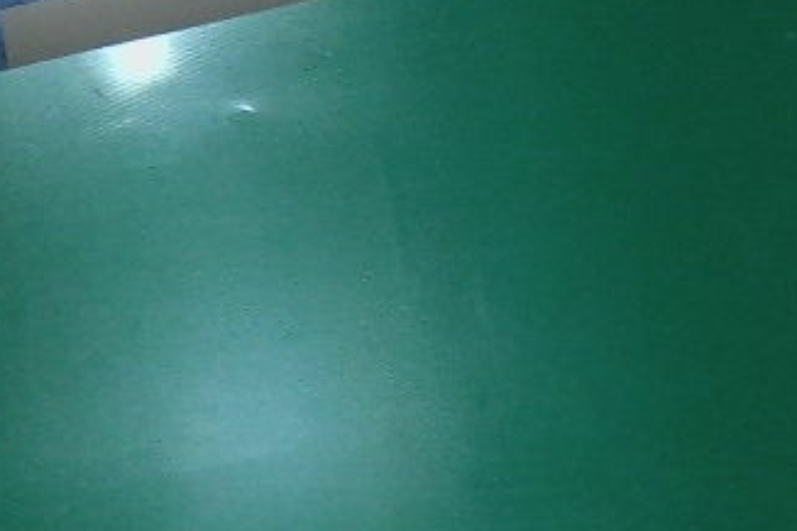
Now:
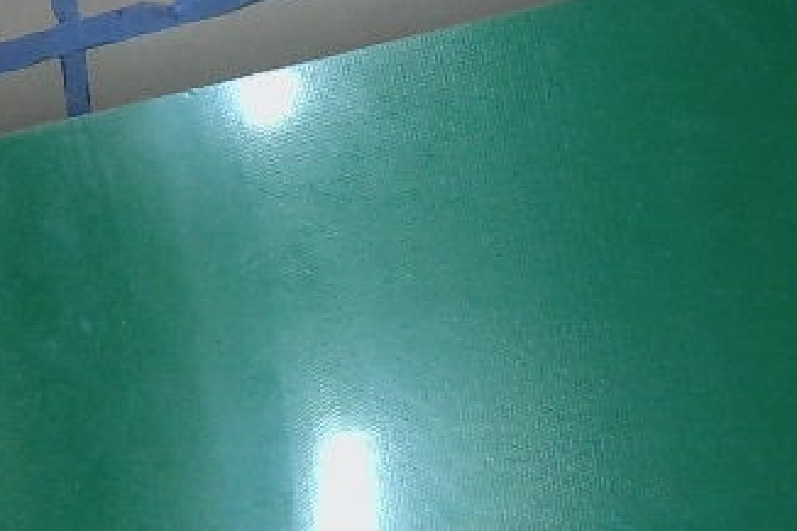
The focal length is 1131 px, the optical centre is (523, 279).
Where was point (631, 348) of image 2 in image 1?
[513, 268]
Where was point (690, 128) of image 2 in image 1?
[559, 80]
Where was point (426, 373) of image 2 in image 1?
[337, 295]
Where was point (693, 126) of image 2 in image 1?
[561, 78]
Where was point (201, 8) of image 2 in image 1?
out of view
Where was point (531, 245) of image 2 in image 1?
[426, 182]
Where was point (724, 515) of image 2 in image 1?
[592, 404]
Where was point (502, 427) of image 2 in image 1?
[404, 339]
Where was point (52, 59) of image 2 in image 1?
out of view
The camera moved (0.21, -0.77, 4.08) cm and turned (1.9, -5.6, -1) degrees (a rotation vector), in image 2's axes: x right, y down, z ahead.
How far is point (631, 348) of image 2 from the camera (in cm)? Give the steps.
In image 1: (513, 268)
Lens distortion: small
Without the rotation = (513, 268) rotated by (-1.9, 5.6, 1) degrees = (624, 306)
Disparity in y = 306 - 348 = -42 px
Pixels from centre = 306 - 279 = 27 px
Depth = (focal length · move down - pixels from centre · move ahead) / disparity = (1131 · (-0.77) - 27 · 4.08) / (-42) = (-870.87 - 110.16) / (-42) = -981.03 / (-42) = 23.4 cm
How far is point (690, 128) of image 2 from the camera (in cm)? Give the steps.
In image 1: (559, 80)
Lens distortion: small
Without the rotation = (559, 80) rotated by (-1.9, 5.6, 1) degrees = (673, 119)
Disparity in x = 673 - 690 = -17 px
Pixels from centre = 673 - 523 = 150 px
Depth = (focal length · move right - pixels from centre · move ahead) / disparity = (1131 · 0.21 - 150 · 4.08) / (-17) = (237.51 - 612) / (-17) = -374.49 / (-17) = 22.0 cm
